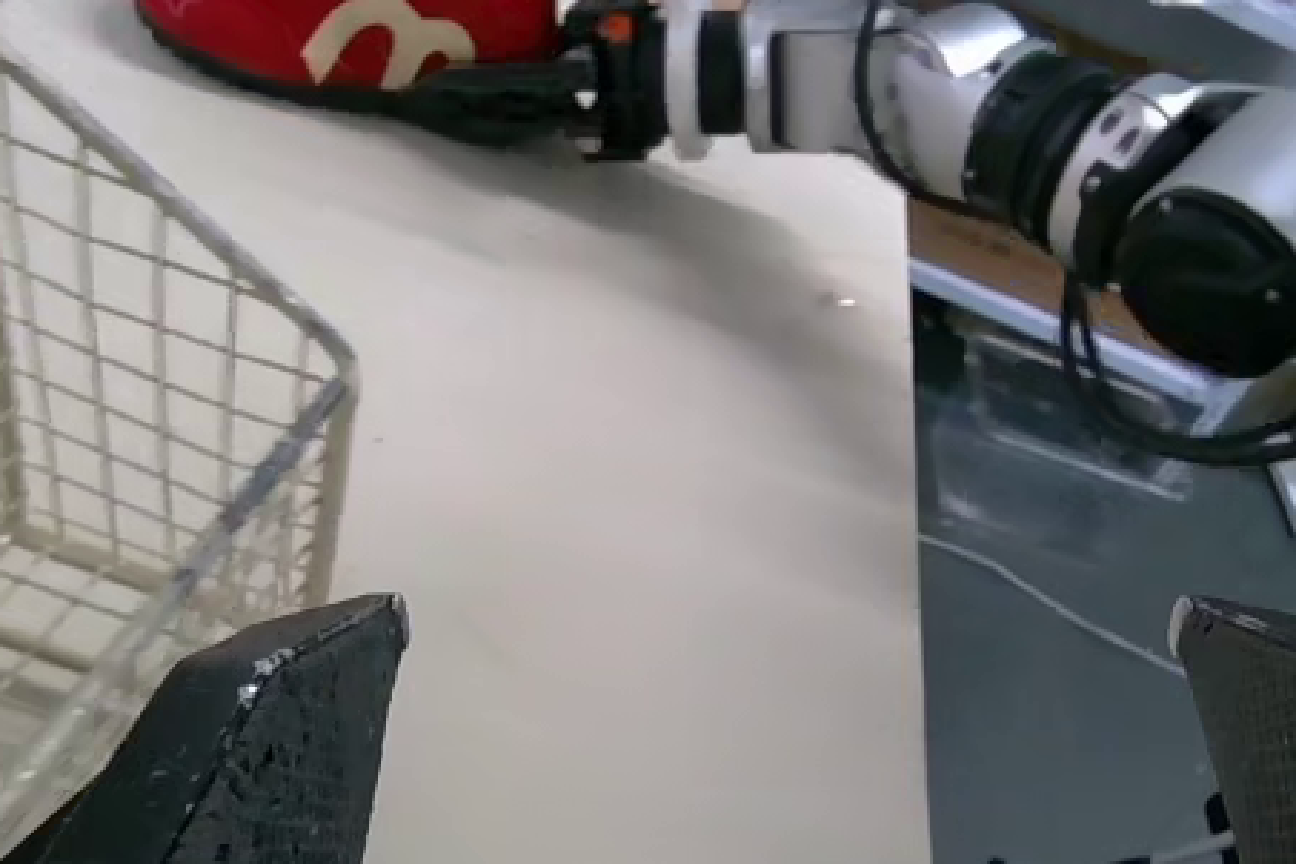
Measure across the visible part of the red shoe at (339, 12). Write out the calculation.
Physical span ≈ 16.1 cm
Endpoints: (141, 12), (556, 12)
Apparent span = 556 − 141 = 415 px
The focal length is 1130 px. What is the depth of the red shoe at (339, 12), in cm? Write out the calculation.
Depth = focal length × physical span / apparent span = 1130 × 16.1 / 415 = 43.8 cm
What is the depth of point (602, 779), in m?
0.277
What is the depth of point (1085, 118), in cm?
38.1
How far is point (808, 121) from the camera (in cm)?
44.3
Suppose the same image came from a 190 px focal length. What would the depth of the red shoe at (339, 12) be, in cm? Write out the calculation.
Depth = focal length × physical span / apparent span = 190 × 16.1 / 415 = 7.4 cm
